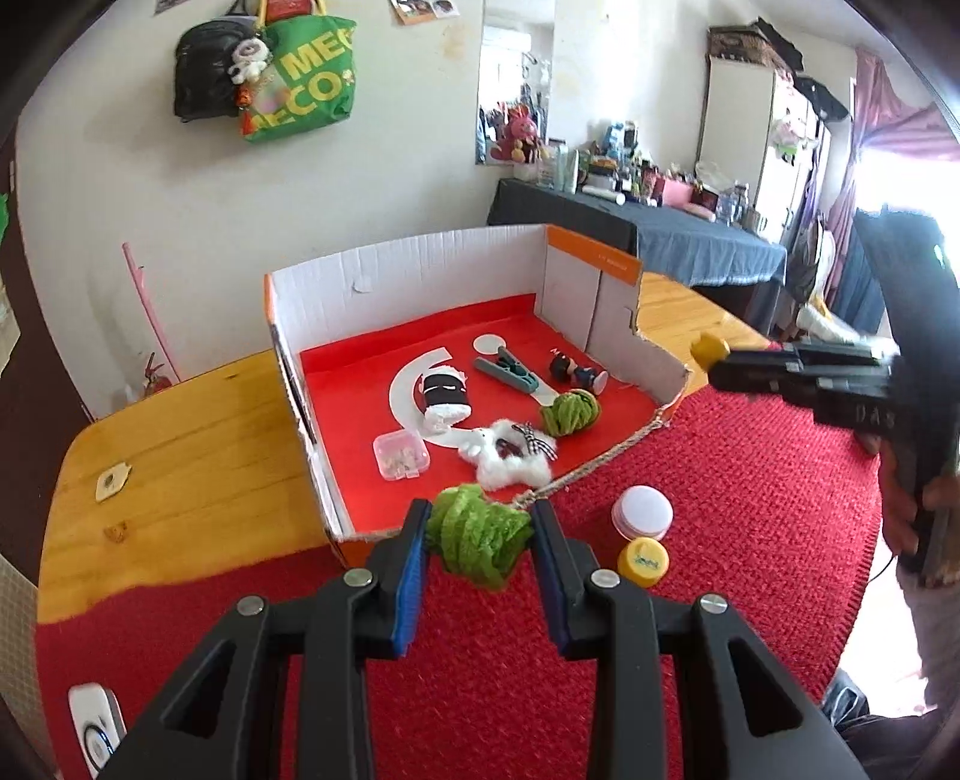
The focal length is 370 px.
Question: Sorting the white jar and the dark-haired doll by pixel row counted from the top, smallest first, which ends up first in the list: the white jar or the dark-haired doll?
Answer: The dark-haired doll.

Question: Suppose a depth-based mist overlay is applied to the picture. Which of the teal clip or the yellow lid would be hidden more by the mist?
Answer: The teal clip.

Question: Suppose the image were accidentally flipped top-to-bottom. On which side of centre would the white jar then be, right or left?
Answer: Right.

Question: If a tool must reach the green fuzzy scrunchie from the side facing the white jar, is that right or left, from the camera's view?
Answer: Right.

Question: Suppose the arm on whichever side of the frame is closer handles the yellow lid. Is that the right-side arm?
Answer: Yes.

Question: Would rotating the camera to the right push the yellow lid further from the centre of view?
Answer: No.

